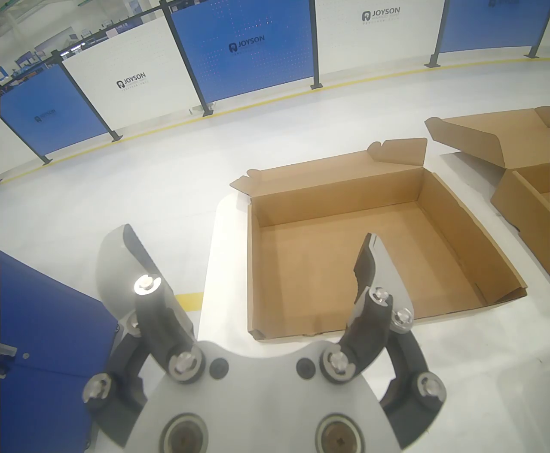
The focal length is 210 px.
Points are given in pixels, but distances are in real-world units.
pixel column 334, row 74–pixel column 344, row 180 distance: 312 cm
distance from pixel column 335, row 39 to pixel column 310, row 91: 62 cm
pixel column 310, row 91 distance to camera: 275 cm
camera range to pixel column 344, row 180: 37 cm
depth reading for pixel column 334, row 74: 267 cm
